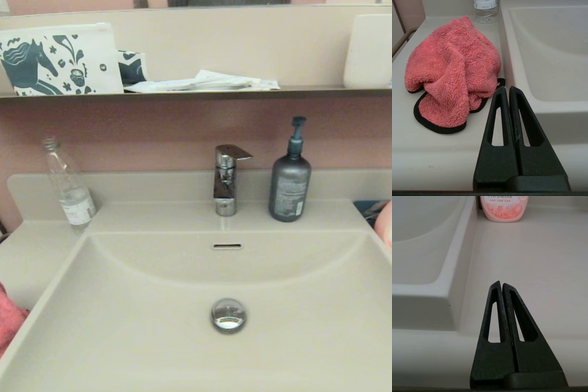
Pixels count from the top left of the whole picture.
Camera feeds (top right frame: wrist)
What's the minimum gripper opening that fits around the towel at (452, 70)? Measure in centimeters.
About 14.1 cm
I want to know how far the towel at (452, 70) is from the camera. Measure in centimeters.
About 21.2 cm
